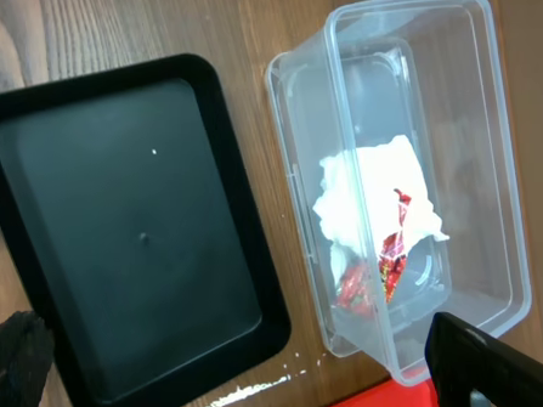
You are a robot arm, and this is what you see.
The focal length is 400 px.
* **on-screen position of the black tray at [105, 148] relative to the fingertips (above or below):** above
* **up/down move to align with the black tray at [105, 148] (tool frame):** down: 3.8 cm
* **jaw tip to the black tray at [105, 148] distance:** 26.3 cm
